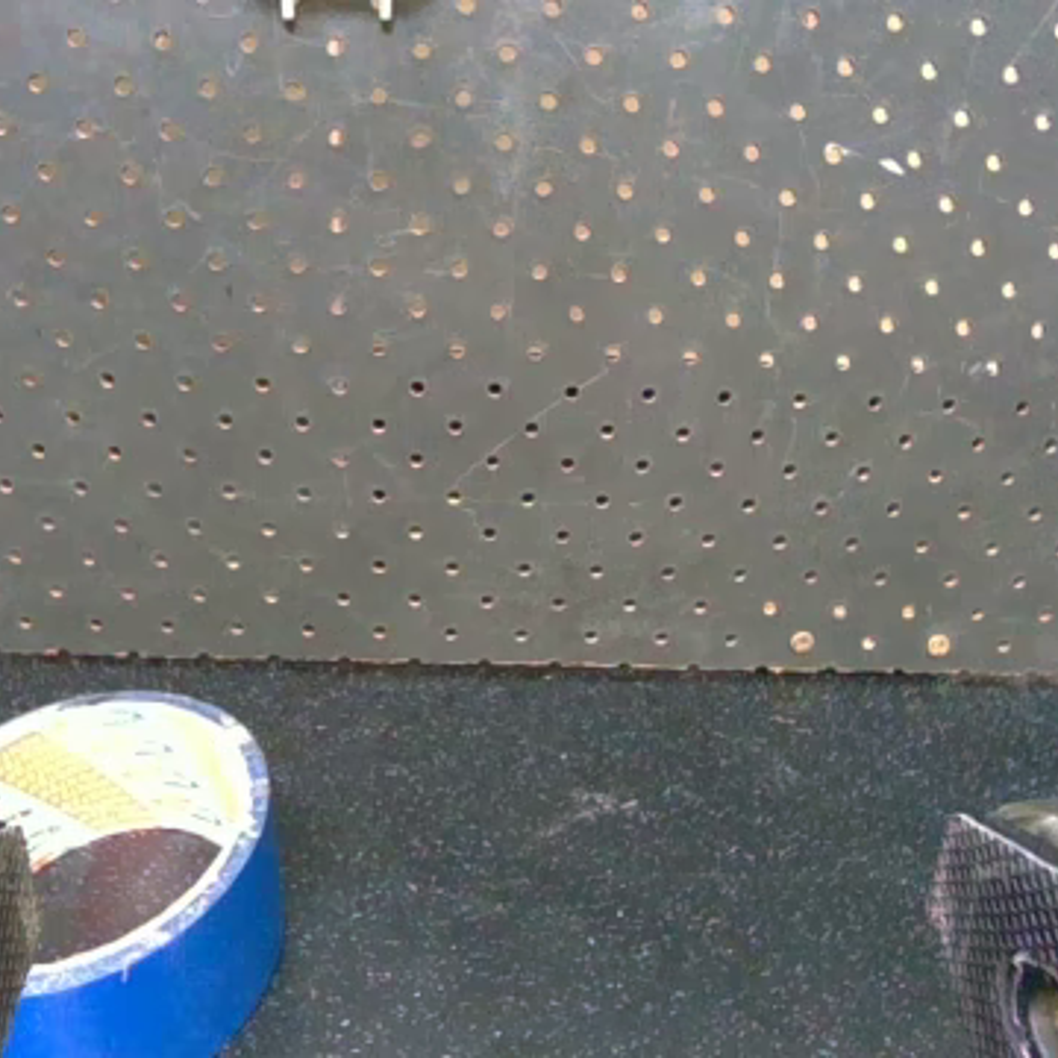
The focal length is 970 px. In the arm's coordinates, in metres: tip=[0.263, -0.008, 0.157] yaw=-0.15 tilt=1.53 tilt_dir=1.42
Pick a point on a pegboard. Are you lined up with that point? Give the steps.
Pegboard: pixel (730, 383)
Where the gripper would land if it went straight down: below the picture
Gap right in the picture: about 0.077 m
Gap up in the picture: about 0.231 m
Picture right, in the arm's axes = (cos(yaw), sin(yaw)) = (cos(-0.15), sin(-0.15)) = (0.989, -0.149)
Picture up, in the arm's axes = (-sin(yaw), cos(yaw)) = (0.149, 0.989)
Move = gap right * picture right + gap up * picture up = 0.077 * (0.989, -0.149) + 0.231 * (0.149, 0.989) = (0.111, 0.217) m
Target = tip + move = (0.263, -0.008) + (0.111, 0.217) = (0.374, 0.209) m
Distance to move = sqrt(0.111^2 + 0.217^2) = 0.244 m
Lined up (within 0.02 m)? 0.244 >= 0.02, so no
